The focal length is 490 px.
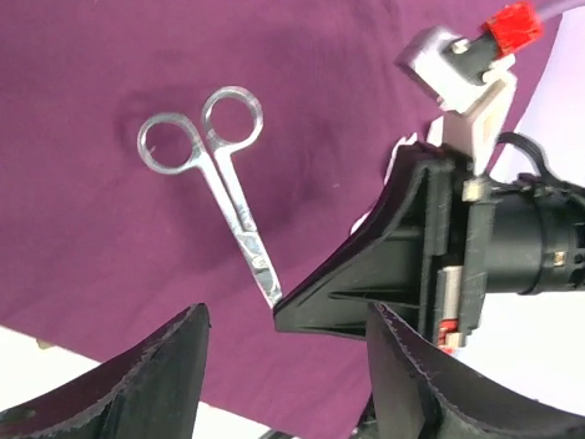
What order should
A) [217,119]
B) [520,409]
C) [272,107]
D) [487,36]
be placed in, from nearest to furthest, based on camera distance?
[520,409] → [487,36] → [217,119] → [272,107]

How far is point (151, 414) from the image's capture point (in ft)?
0.300

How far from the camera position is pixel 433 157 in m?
0.229

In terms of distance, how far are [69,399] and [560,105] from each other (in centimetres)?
72.1

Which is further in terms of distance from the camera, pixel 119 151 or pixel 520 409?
pixel 119 151

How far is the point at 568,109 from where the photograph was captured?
64.3 cm

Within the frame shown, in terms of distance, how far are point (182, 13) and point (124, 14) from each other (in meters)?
0.029

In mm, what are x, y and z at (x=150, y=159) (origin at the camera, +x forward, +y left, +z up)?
(225, 65, 28)

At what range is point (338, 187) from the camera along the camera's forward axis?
37.1cm

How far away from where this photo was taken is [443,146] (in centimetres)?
25.3

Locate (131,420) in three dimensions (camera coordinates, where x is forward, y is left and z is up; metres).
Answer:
(0.081, 0.027, -0.033)

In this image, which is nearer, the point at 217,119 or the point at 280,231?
the point at 217,119

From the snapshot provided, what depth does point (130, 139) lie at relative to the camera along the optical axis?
0.750 ft

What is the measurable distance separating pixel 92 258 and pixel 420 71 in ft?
0.584

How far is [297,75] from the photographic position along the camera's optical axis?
0.296 m

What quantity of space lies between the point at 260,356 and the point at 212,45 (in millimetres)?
227

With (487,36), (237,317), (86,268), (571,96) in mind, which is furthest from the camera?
(571,96)

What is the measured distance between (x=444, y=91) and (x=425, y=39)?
1.03 inches

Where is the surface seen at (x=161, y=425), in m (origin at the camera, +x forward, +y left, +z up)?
(0.098, 0.026, -0.041)

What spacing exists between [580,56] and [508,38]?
51.9 centimetres

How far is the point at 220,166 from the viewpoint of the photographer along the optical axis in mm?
236

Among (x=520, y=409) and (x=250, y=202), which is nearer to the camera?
(x=520, y=409)

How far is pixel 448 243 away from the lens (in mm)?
236
